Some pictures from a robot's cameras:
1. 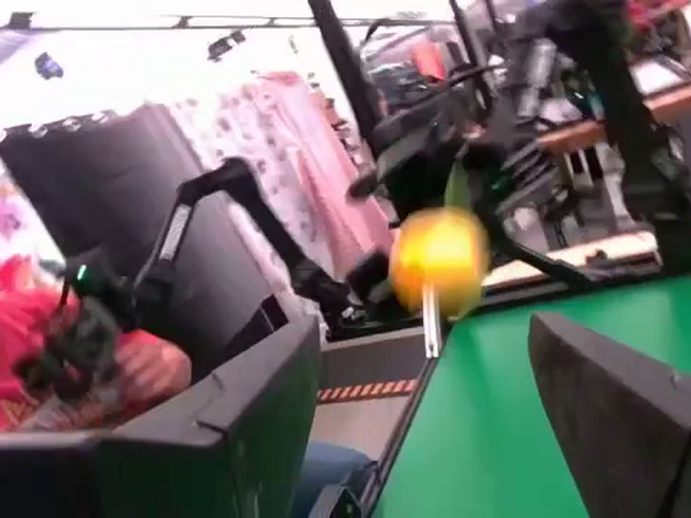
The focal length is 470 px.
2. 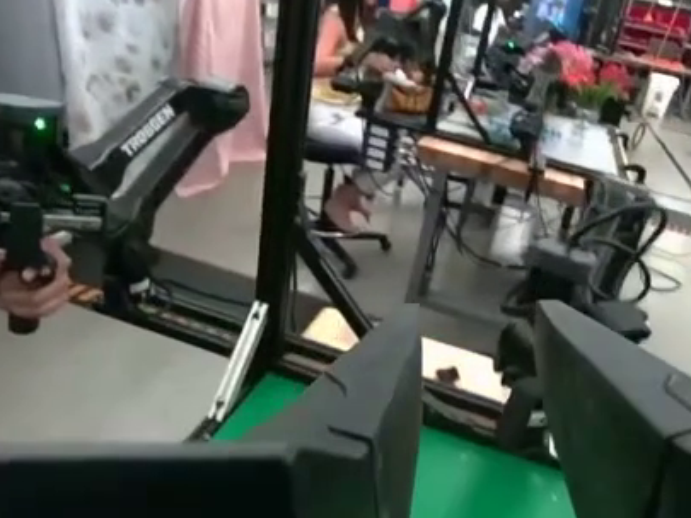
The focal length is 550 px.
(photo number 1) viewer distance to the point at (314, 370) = 102 millimetres
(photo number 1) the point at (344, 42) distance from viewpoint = 697 millimetres
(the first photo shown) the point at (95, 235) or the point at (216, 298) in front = the point at (95, 235)
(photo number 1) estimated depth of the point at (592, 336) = 85 millimetres
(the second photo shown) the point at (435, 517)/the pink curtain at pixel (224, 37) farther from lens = the pink curtain at pixel (224, 37)
